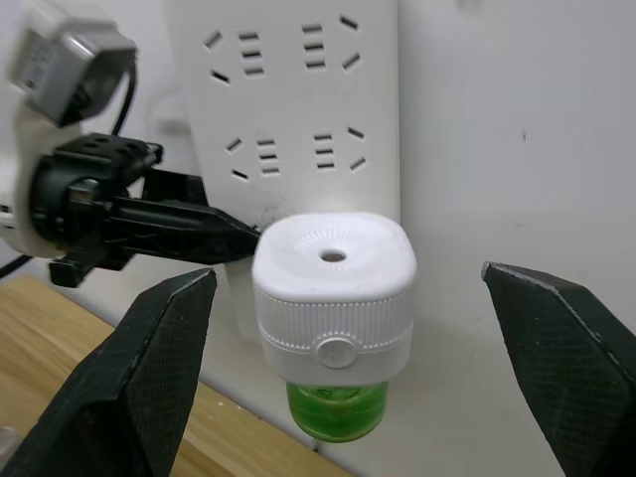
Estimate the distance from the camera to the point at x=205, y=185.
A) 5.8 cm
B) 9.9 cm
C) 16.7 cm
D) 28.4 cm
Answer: C
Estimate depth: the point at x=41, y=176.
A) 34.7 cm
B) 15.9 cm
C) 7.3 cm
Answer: B
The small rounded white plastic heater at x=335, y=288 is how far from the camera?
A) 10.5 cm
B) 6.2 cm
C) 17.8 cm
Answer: A
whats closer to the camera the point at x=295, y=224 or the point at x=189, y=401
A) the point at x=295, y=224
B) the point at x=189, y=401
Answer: B
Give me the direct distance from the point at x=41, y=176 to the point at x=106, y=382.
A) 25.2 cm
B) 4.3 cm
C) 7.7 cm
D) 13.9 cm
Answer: D
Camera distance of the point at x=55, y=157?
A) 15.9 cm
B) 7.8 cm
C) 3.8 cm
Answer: A
